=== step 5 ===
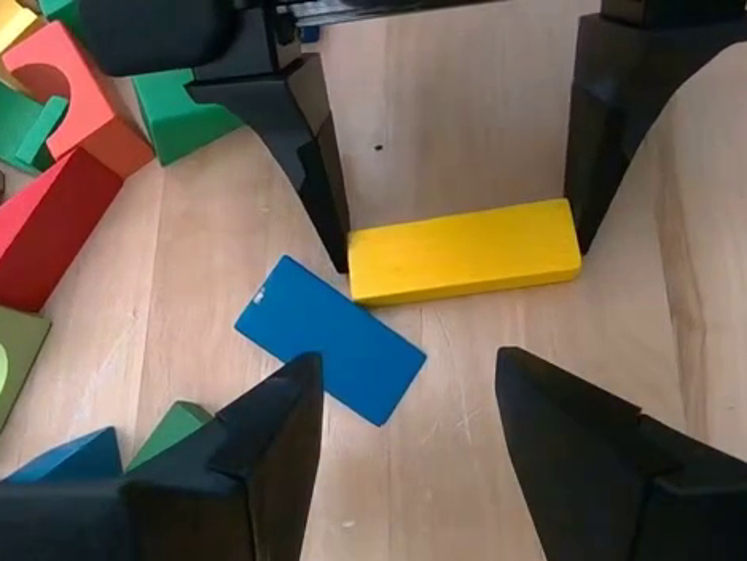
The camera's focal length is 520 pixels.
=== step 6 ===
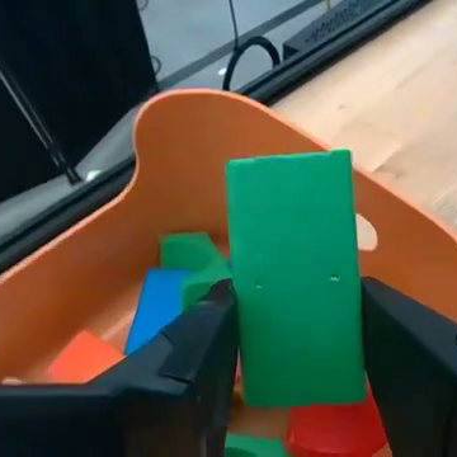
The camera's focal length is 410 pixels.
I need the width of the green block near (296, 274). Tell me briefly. It's about 31 mm across.
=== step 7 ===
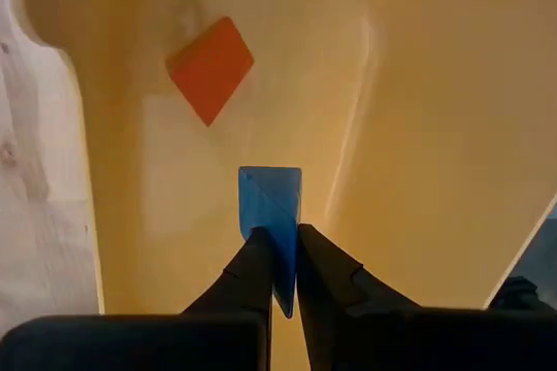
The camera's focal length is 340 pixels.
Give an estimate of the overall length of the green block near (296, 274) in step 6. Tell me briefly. It comes to about 59 mm.
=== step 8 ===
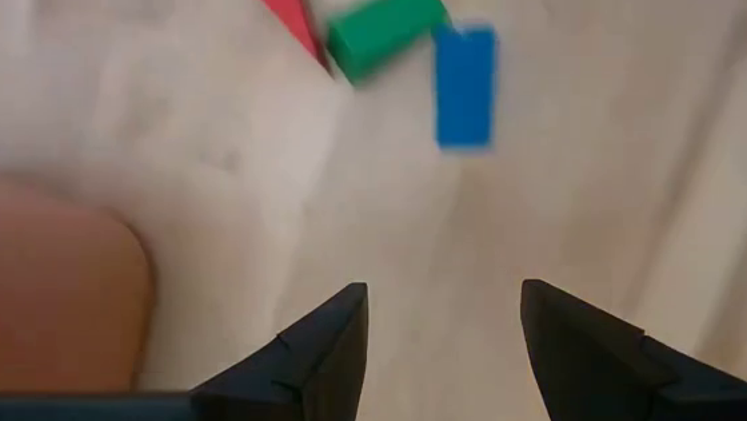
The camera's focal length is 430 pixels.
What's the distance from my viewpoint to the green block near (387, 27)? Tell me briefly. It's about 219 mm away.
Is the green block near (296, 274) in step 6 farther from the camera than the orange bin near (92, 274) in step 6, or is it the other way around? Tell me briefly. Probably the orange bin.
